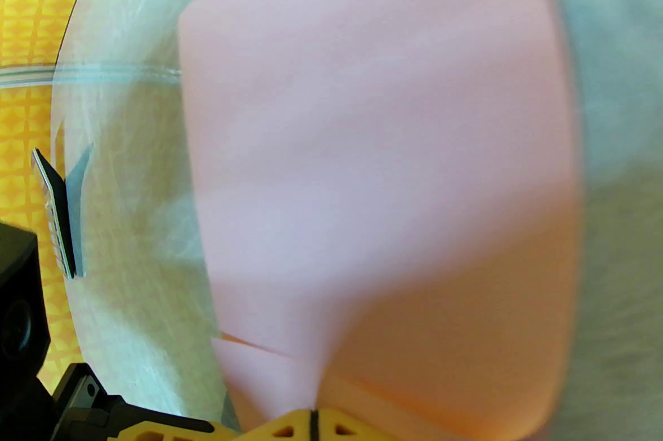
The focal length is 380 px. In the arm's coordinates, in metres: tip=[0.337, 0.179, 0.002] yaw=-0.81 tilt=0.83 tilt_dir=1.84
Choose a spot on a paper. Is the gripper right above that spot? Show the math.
Paper: at (381, 141)
Where the gripper would land: (323, 410)
Offset right in the image: about 0.017 m
Offset up in the image: about 0.066 m
Image right, in the arm's axes = (cos(yaw), sin(yaw)) = (cos(-0.81), sin(-0.81)) = (0.689, -0.724)
Image up, in the arm's axes = (-sin(yaw), cos(yaw)) = (0.724, 0.689)
Move = offset right * image right + offset up * image up = 0.017 * (0.689, -0.724) + 0.066 * (0.724, 0.689) = (0.059, 0.033) m
Target = tip + move = (0.337, 0.179) + (0.059, 0.033) = (0.396, 0.212) m
Distance to move = sqrt(0.059^2 + 0.033^2) = 0.068 m
Lined up (within 0.02 m)? 0.068 >= 0.02, so no
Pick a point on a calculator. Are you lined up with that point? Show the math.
Calculator: at (57, 220)
Where the gripper would land: (323, 410)
Offset right in the image: about -0.438 m
Offset up in the image: about 0.024 m
Image right, in the arm's axes = (cos(yaw), sin(yaw)) = (cos(-0.81), sin(-0.81)) = (0.689, -0.724)
Image up, in the arm's axes = (-sin(yaw), cos(yaw)) = (0.724, 0.689)
Move = offset right * image right + offset up * image up = -0.438 * (0.689, -0.724) + 0.024 * (0.724, 0.689) = (-0.284, 0.334) m
Target = tip + move = (0.337, 0.179) + (-0.284, 0.334) = (0.053, 0.513) m
Distance to move = sqrt((-0.284)^2 + 0.334^2) = 0.438 m
Lined up (within 0.02 m)? 0.438 >= 0.02, so no
